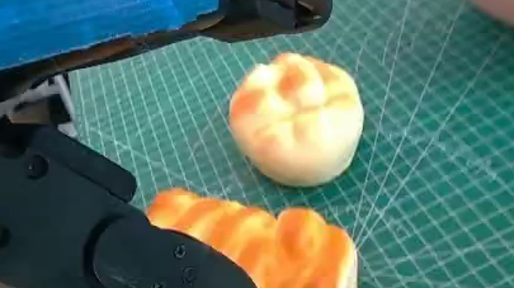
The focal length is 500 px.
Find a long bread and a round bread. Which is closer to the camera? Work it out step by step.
Long bread: pixel (264, 269), depth ≈ 19.8 cm
Round bread: pixel (297, 118), depth ≈ 25.5 cm
Compare the depths: 19.8 < 25.5
Closer to the camera: long bread
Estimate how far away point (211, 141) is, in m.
0.31
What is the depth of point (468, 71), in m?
0.28
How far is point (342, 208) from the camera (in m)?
0.25
